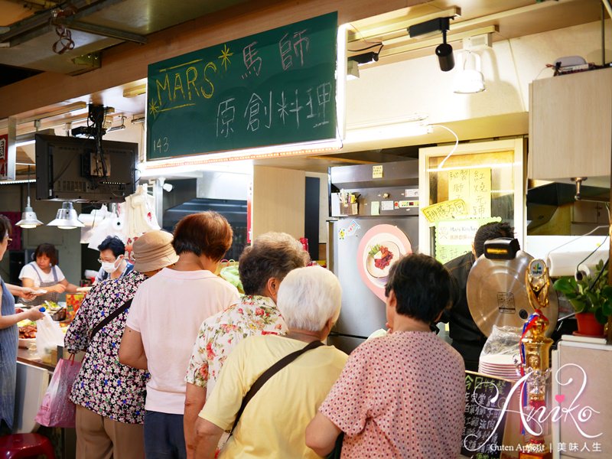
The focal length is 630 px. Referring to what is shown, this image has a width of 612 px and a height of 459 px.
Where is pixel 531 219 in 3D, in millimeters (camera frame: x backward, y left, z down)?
(-4000, -1427, -65)

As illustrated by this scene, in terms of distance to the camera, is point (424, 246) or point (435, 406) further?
point (424, 246)

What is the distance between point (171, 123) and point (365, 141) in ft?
5.88

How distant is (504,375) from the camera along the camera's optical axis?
248cm

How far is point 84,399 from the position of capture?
3291mm

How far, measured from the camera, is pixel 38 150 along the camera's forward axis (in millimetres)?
4730

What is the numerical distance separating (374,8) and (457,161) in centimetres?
241

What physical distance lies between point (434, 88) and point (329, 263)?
230cm

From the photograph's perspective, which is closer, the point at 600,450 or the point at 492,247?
the point at 600,450

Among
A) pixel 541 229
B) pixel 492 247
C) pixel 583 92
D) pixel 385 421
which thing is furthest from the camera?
pixel 541 229

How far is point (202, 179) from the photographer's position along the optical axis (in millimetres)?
8680

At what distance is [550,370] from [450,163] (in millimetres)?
2802

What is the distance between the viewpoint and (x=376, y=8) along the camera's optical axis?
8.60 ft

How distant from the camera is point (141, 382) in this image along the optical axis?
10.5 feet

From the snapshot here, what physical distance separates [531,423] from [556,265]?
0.90 metres

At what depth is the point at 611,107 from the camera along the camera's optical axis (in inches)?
87.4

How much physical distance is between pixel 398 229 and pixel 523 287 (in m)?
2.48

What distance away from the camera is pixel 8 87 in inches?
201

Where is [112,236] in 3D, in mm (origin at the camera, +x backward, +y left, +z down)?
(-7508, 2306, 77)

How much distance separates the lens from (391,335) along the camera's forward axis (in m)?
1.94

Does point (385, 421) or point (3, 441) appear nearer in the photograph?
point (385, 421)

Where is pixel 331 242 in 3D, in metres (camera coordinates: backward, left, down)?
(-5.94, -0.24, 0.12)

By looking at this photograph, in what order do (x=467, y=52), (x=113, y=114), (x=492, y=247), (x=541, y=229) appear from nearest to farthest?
(x=492, y=247)
(x=467, y=52)
(x=541, y=229)
(x=113, y=114)
